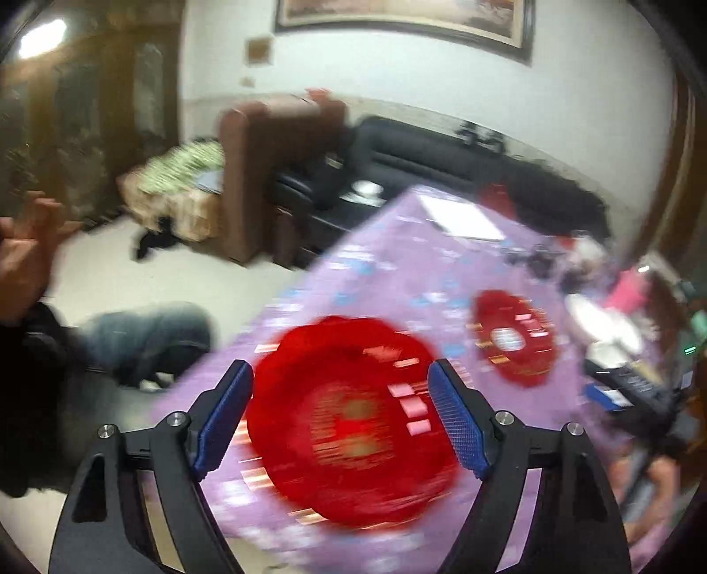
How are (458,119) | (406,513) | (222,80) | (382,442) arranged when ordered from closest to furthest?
(406,513)
(382,442)
(458,119)
(222,80)

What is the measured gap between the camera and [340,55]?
55.53 inches

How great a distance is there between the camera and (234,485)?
16.9cm

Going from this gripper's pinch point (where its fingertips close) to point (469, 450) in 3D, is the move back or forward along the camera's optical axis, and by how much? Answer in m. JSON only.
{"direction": "back", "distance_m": 0.063}

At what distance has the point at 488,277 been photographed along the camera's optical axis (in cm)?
45.4

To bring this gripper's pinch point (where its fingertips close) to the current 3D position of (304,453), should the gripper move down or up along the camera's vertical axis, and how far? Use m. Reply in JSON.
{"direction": "down", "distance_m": 0.106}

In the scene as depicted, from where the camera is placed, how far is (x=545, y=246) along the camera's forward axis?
1.537 ft

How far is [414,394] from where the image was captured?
0.782 ft

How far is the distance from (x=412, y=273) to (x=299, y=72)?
2.084 m

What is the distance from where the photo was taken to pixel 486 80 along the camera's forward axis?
1117 millimetres

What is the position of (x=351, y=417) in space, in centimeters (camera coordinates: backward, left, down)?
(-23.5, -1.1, 11.9)

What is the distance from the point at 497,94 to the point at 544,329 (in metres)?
1.634

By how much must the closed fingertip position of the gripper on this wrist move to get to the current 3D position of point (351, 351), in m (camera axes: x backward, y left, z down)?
(-0.130, -0.012, 0.025)

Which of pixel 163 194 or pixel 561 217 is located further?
pixel 163 194

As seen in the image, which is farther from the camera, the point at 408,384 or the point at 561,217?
the point at 561,217

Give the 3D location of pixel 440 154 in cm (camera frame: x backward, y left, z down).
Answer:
(-134.8, -57.8, -77.5)

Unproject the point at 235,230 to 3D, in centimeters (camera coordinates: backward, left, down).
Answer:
(-137.4, 56.4, -31.8)

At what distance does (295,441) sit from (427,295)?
10.87 inches

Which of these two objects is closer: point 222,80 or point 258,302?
point 258,302

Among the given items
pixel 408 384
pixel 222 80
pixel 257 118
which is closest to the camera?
pixel 408 384

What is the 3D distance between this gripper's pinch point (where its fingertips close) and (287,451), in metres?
0.132

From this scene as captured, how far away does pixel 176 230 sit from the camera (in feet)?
5.223

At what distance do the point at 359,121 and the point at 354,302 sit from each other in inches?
63.04

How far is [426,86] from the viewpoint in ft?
4.355

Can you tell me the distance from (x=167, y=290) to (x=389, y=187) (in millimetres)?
1414

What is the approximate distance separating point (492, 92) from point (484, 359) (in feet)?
5.662

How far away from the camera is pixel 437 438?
20.1 cm
